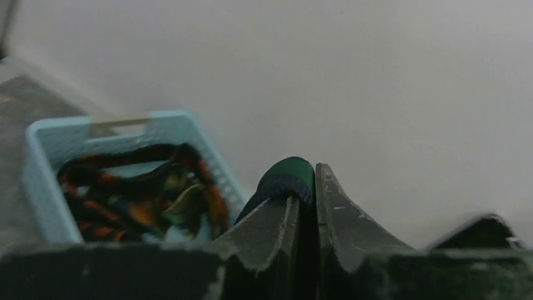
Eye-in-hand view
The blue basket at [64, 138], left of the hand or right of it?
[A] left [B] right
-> A
